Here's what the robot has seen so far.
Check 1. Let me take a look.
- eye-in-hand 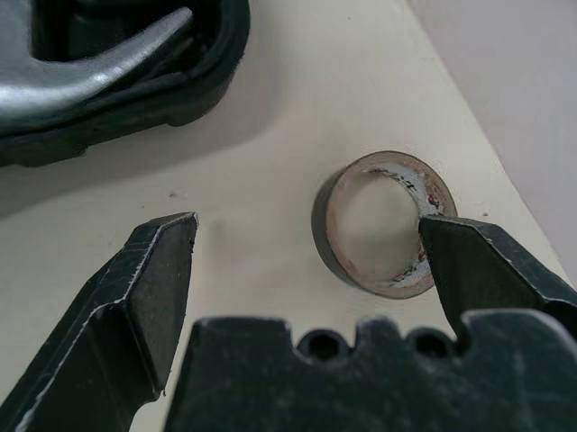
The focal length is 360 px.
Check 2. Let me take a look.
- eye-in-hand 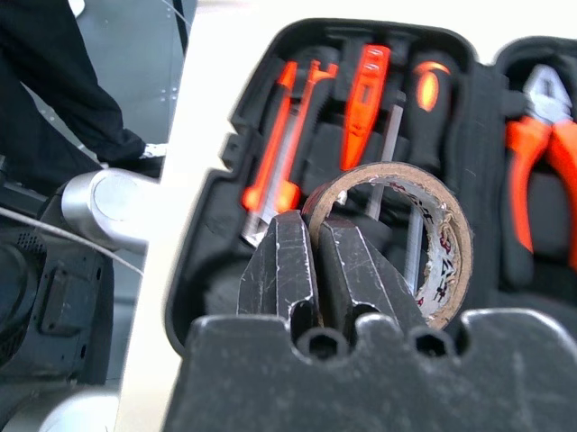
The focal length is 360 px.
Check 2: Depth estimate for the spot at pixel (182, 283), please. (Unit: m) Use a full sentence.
The spot at pixel (182, 283) has a depth from the camera of 0.181 metres.
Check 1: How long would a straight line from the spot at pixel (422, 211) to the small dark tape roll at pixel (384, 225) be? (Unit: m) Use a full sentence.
The estimated distance from the small dark tape roll at pixel (384, 225) to the spot at pixel (422, 211) is 0.018 metres.
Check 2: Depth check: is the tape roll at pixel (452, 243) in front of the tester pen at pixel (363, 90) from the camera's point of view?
yes
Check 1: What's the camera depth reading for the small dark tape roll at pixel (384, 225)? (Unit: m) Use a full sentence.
From where the picture was taken, the small dark tape roll at pixel (384, 225) is about 0.132 metres away.
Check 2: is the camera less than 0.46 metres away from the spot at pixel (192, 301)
yes
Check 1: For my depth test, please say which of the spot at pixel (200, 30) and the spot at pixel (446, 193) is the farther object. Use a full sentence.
From the camera's viewpoint, the farther of the spot at pixel (200, 30) and the spot at pixel (446, 193) is the spot at pixel (446, 193).
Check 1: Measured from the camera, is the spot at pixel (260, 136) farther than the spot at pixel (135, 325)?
yes
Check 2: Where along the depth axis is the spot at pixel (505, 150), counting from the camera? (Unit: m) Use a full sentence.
The distance between the lens and the spot at pixel (505, 150) is 0.196 metres.
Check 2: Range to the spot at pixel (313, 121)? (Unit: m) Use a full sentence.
The spot at pixel (313, 121) has a depth from the camera of 0.217 metres.
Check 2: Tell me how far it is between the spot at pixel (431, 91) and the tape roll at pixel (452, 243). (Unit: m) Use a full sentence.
distance from the spot at pixel (431, 91) to the tape roll at pixel (452, 243) is roughly 0.141 metres
